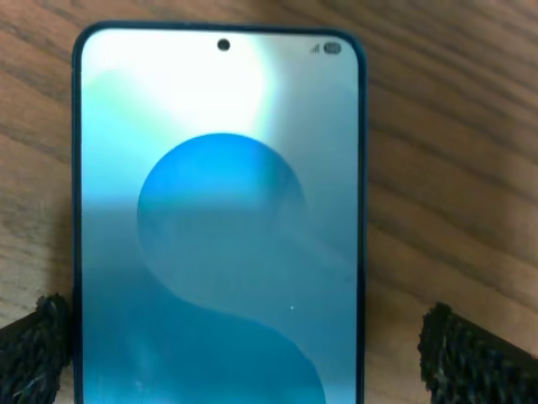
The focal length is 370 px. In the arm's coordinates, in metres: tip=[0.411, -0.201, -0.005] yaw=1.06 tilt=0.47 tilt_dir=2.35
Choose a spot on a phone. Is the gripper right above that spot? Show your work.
Phone: pixel (220, 225)
Where the gripper would land: (243, 331)
Gap right in the picture ≈ -0.007 m
Gap up in the picture ≈ 0.028 m
Picture right, in the arm's axes = (cos(yaw), sin(yaw)) = (cos(1.06), sin(1.06)) = (0.489, 0.872)
Picture up, in the arm's axes = (-sin(yaw), cos(yaw)) = (-0.872, 0.489)
Move = gap right × picture right + gap up × picture up = -0.007 × (0.489, 0.872) + 0.028 × (-0.872, 0.489) = (-0.028, 0.008) m
Target = tip + move = (0.411, -0.201) + (-0.028, 0.008) = (0.383, -0.193) m
Distance to move = √((-0.028)² + 0.008²) = 0.029 m
Lined up (within 0.02 m)? 0.029 ≥ 0.02, so no
